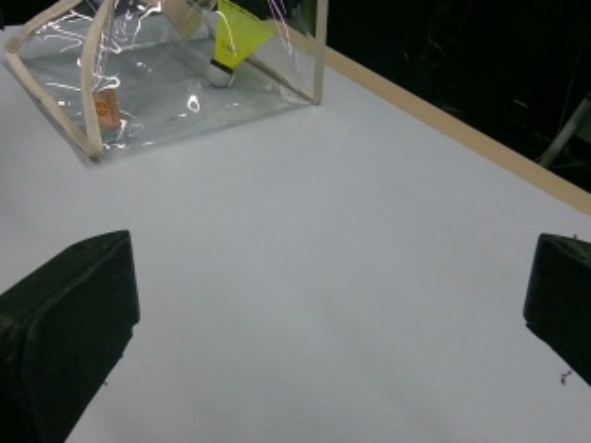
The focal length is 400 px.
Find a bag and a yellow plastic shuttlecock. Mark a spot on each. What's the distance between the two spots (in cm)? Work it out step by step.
Bag: at (146, 72), depth ≈ 42.9 cm
Yellow plastic shuttlecock: at (244, 32), depth ≈ 41.2 cm
Offset in the image plane ≈ 11.3 cm
Depth offset = 42.9 - 41.2 = 1.7 cm
Total distance = √(offset in the image plane² + depth offset²) = √(11.3² + 1.7²) = 11.4 cm
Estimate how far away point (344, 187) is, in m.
0.345
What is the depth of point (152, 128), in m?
0.359
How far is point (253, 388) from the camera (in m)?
0.208
